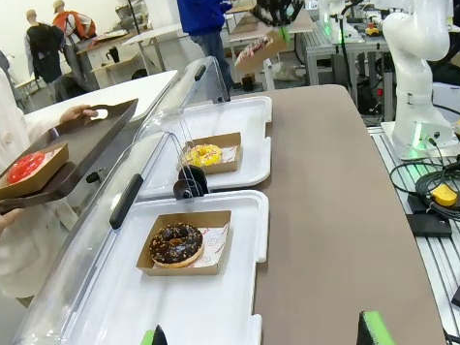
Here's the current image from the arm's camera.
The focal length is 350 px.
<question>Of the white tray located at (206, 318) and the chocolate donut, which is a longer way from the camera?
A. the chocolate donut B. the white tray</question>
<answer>A.</answer>
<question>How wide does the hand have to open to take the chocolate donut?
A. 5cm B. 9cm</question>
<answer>B.</answer>
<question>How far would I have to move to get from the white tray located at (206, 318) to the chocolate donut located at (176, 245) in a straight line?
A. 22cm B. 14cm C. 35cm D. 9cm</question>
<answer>B.</answer>
